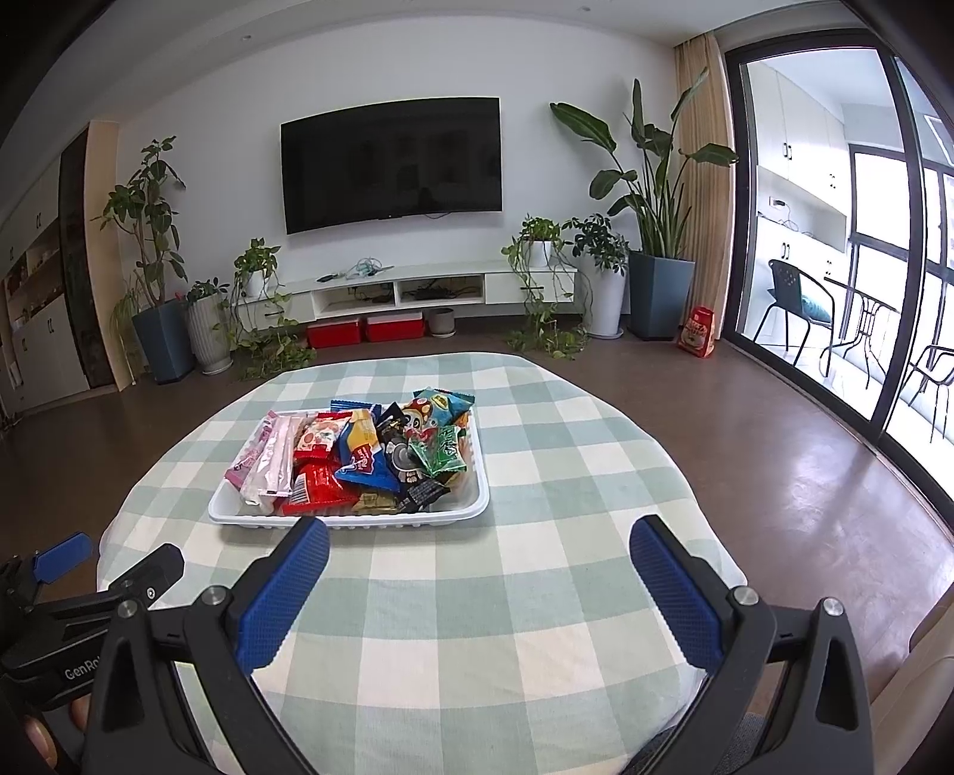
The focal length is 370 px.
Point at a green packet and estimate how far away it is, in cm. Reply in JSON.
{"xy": [435, 448], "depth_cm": 34.8}
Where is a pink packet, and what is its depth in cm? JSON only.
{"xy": [237, 474], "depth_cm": 32.7}
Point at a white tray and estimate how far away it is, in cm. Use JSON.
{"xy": [468, 499], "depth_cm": 31.9}
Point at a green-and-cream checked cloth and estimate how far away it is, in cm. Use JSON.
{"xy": [501, 641], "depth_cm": 21.9}
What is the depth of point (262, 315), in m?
1.842
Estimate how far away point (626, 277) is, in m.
2.043
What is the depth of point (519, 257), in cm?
190.0
